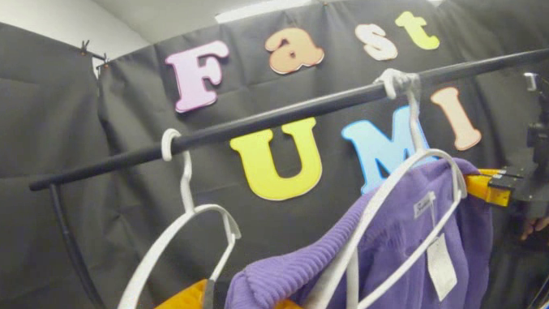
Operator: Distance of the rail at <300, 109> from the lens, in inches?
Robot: 9 in.
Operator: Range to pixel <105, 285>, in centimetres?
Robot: 65 cm.
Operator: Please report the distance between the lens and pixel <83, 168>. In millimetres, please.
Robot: 239 mm.
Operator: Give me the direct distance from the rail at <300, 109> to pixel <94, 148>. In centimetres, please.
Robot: 96 cm.
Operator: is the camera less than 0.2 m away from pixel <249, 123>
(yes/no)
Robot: No.
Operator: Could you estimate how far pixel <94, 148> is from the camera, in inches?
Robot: 34 in.
